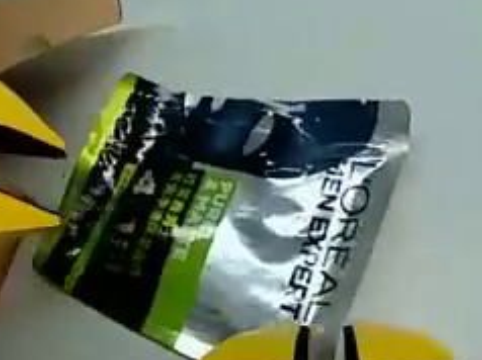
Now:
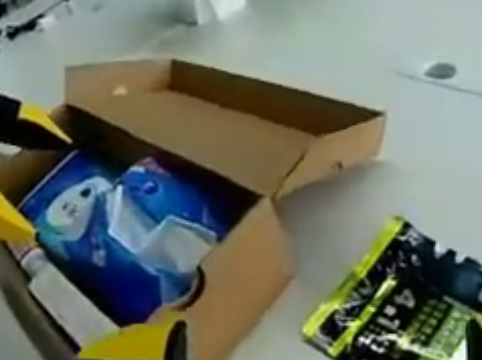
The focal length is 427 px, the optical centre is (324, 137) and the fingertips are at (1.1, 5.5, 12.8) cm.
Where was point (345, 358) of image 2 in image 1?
[81, 292]
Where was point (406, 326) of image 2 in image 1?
[145, 219]
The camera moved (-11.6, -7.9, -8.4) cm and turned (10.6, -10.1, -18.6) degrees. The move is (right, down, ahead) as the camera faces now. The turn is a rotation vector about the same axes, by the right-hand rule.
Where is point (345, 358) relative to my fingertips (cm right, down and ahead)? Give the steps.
Match in image 1: (81, 292)
Lens distortion: too large to triangulate
Estimated depth ≈ 25.1 cm
Right of the camera ≈ 1.4 cm
Down from the camera ≈ 14.4 cm
Offset = (right, down, depth) − fingertips = (1.4, 14.4, 25.1) − (1.1, 5.5, 12.8) = (0.3, 8.9, 12.3) cm
Between the fingers? no
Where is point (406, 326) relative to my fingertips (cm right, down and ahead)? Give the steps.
Match in image 1: (145, 219)
Lens distortion: too large to triangulate
Estimated depth ≈ 26.2 cm
Right of the camera ≈ 5.5 cm
Down from the camera ≈ 12.7 cm
Offset = (right, down, depth) − fingertips = (5.5, 12.7, 26.2) − (1.1, 5.5, 12.8) = (4.4, 7.2, 13.4) cm
Between the fingers? no
